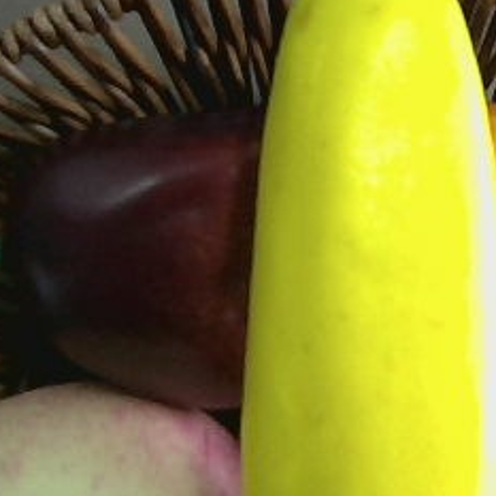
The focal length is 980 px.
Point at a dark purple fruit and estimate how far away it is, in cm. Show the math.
Pixel: (141, 260)
Endpoints: (116, 386), (138, 121)
Size in pixels = √((138 - 116)² + (386 - 121)²) = 266 px
Physical size ≈ 5.0 cm
Depth = focal length · physical size / size in pixels = 980 · 5.0 / 266 = 18.4 cm
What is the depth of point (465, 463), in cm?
14.0
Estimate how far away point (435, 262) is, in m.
0.145
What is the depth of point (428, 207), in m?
0.146
